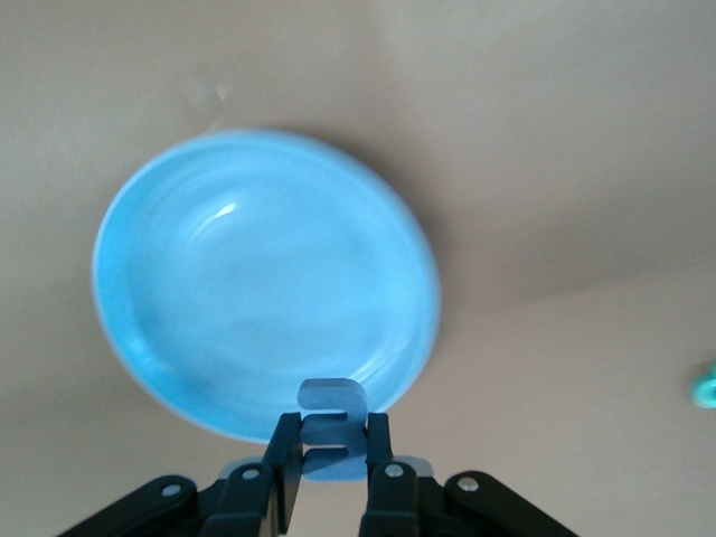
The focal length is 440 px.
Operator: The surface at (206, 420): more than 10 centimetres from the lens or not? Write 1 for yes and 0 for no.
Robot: 1
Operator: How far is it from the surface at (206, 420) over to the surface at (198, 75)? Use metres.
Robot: 0.210 metres
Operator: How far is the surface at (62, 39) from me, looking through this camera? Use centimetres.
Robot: 22.0 centimetres
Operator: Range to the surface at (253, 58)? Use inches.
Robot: 8.6 inches
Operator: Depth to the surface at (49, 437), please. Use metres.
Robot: 0.325 metres
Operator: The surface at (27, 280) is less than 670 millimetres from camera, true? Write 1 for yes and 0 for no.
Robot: 1
